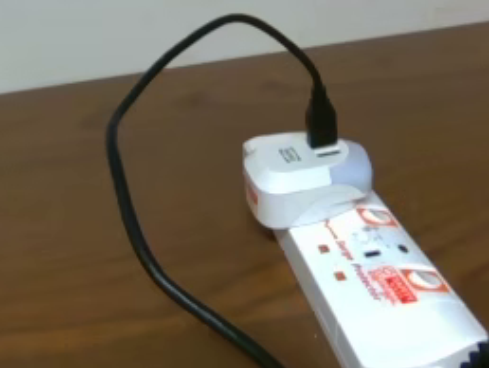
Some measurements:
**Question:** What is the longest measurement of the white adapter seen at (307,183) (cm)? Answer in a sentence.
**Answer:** It's 7cm long.

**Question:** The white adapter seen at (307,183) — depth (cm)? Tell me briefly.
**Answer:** Roughly 34cm.

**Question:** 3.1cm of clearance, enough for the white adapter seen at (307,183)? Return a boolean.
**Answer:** False

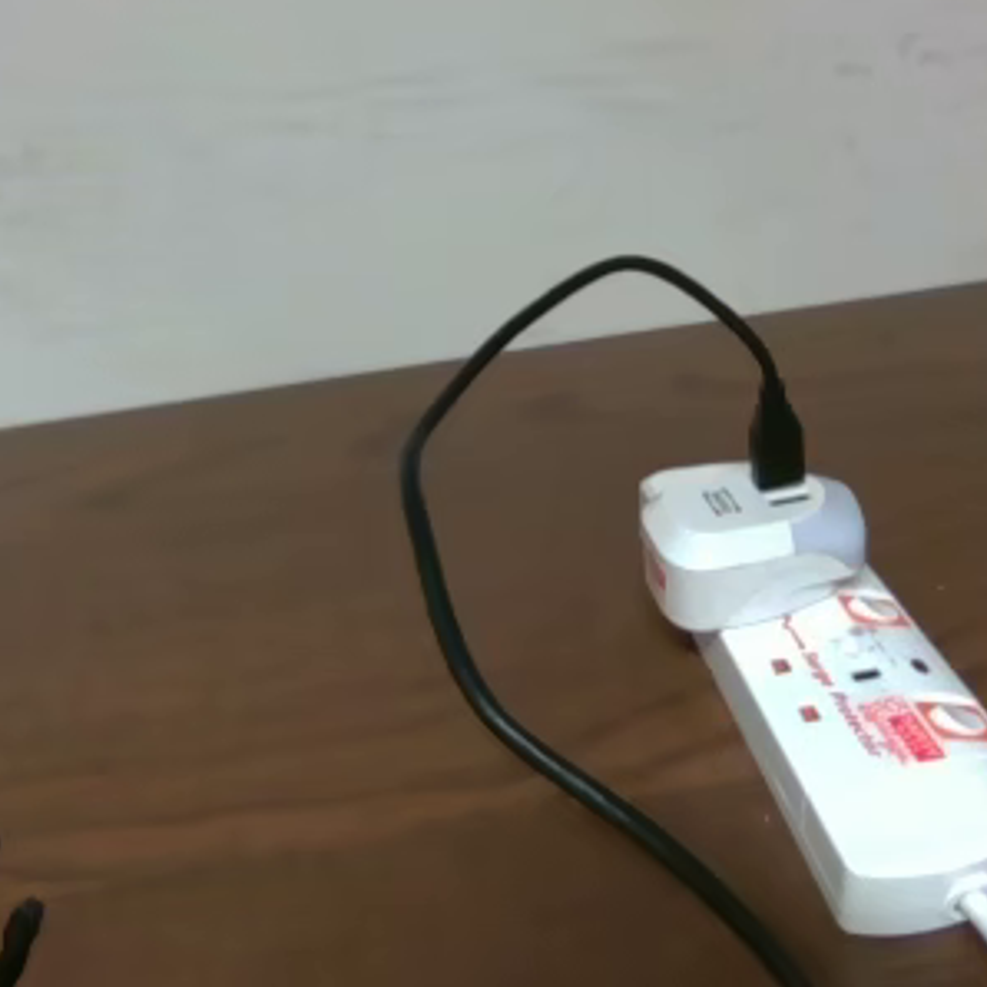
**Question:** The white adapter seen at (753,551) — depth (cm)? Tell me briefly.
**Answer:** Roughly 34cm.

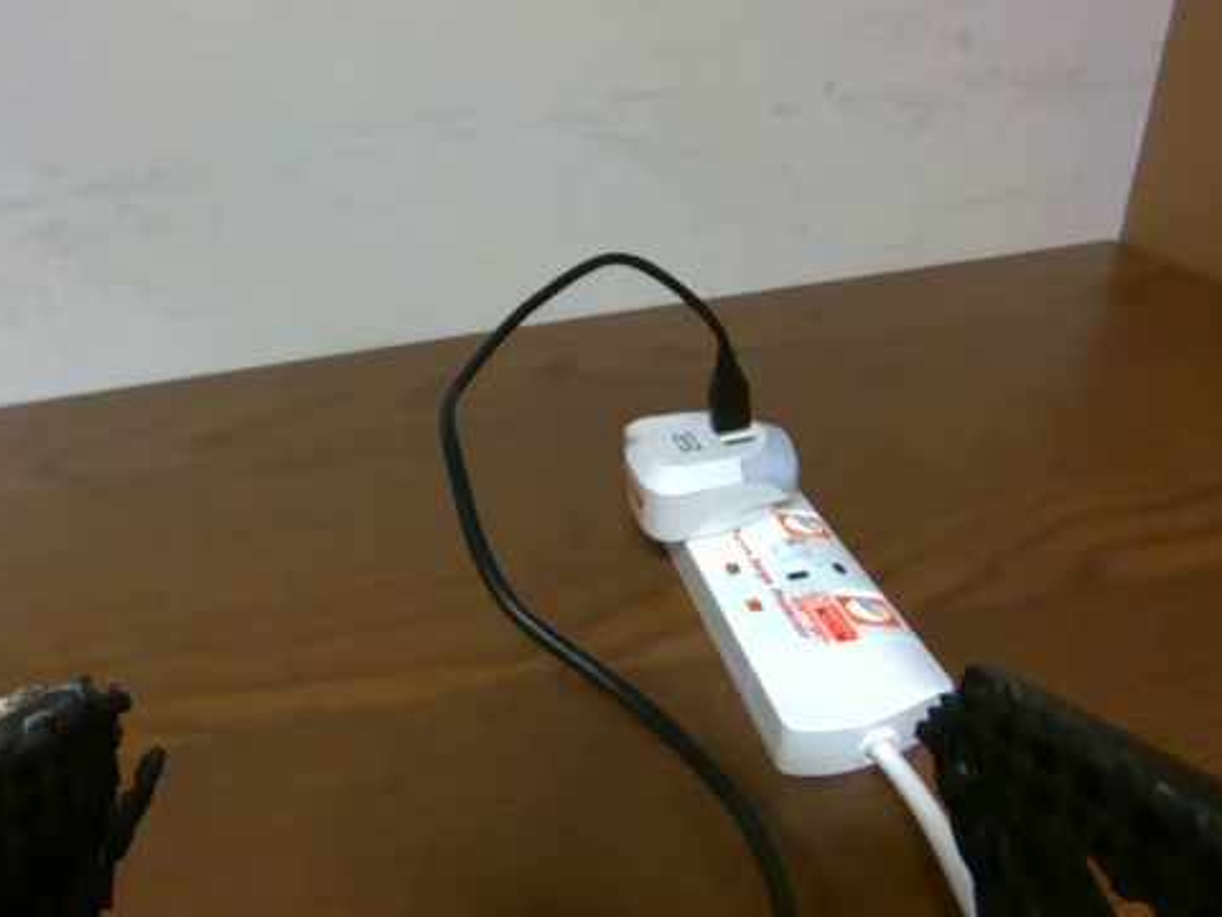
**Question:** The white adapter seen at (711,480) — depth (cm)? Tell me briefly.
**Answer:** Roughly 34cm.

